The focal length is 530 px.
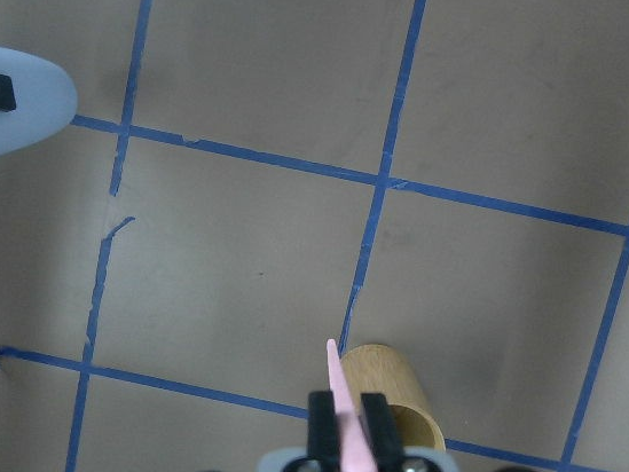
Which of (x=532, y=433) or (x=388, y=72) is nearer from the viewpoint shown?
(x=388, y=72)

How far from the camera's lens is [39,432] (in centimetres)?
53.1

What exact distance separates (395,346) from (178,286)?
0.215 meters

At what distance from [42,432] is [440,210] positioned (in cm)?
44.9

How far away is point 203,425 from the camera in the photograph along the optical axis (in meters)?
0.525

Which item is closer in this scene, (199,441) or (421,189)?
(421,189)

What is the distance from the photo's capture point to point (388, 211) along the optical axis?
492 mm

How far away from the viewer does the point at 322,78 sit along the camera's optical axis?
1.570 ft

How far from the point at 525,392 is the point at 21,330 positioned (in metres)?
0.492

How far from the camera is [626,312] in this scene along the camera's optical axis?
0.499 m

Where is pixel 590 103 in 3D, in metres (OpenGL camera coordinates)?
(0.245, 0.118, -0.475)

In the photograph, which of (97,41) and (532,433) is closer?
(97,41)

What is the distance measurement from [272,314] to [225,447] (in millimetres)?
144

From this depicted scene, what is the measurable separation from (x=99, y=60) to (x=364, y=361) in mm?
362

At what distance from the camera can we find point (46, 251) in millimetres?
508

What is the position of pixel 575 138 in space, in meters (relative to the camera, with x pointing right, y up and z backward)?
(0.234, 0.088, -0.479)

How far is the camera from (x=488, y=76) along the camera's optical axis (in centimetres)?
47.4

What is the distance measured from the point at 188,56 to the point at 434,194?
0.840ft

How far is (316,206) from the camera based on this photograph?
1.619ft

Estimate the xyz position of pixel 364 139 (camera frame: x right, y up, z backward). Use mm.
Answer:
(46, 88, -484)

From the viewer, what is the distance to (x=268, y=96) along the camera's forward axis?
0.482 meters
